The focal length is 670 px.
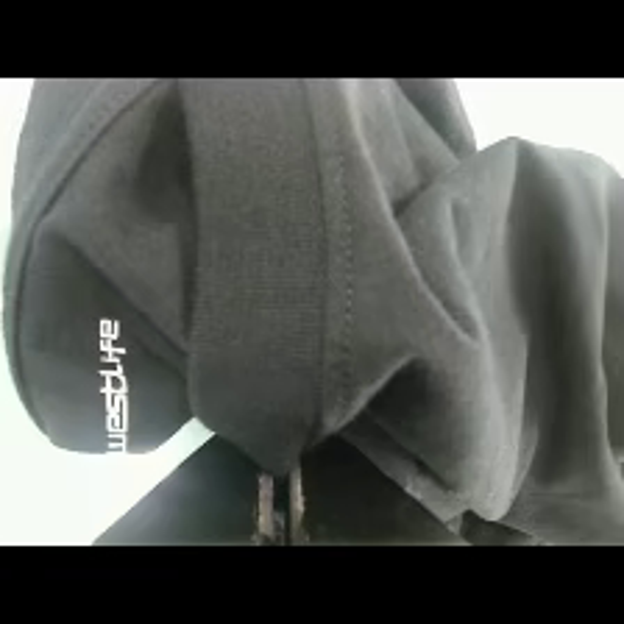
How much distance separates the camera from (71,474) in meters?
0.180

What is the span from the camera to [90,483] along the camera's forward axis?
0.607 ft

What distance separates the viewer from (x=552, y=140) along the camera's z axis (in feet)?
1.038

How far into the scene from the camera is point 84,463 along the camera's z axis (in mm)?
182

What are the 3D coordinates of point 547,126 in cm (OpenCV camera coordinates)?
(11.9, -9.1, 31.0)

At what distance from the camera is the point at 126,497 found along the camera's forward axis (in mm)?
195

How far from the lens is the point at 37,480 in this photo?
174mm

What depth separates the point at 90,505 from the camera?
18.7 cm

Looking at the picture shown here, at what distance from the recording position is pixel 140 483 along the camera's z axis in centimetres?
19.6

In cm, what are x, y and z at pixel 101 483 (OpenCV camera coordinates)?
(-5.3, 4.5, 18.8)

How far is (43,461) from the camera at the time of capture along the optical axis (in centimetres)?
17.3
